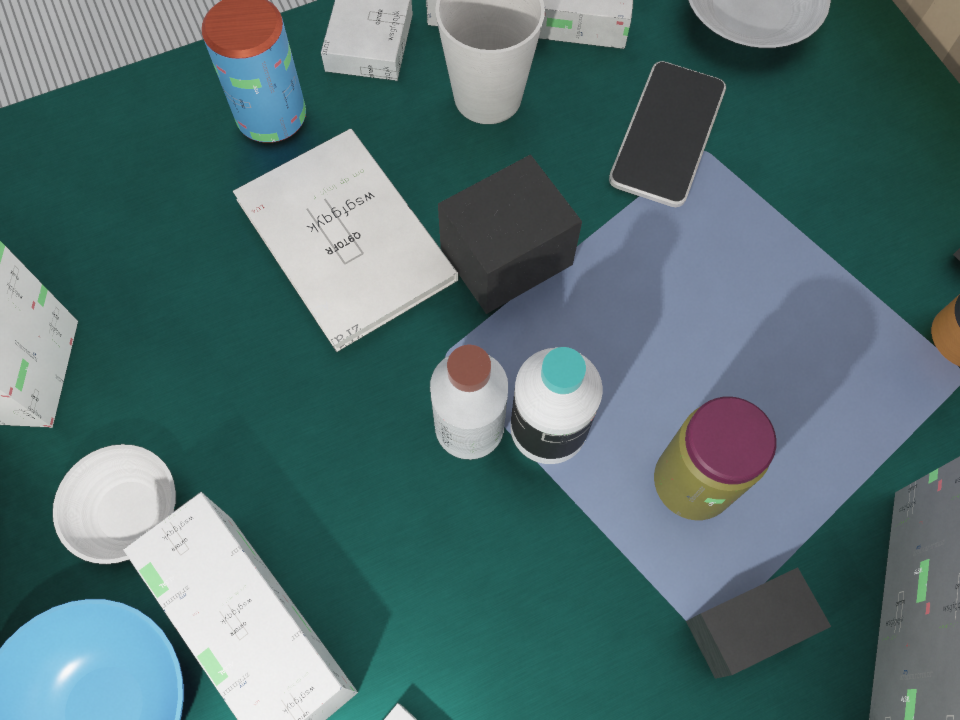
From the camera, the spot at (563, 21) is more distant than the can @ (255, 68) by 0.12m.
The photo places the box @ (508, 233) at a depth of 0.72m.
Between the spot at (367, 1) and the spot at (873, 647), the greater distance from the camera belongs to the spot at (367, 1).
Seen from the camera, the cup @ (489, 72) lies at a depth of 0.77m.
The camera depth at the spot at (19, 486) is 0.72m.
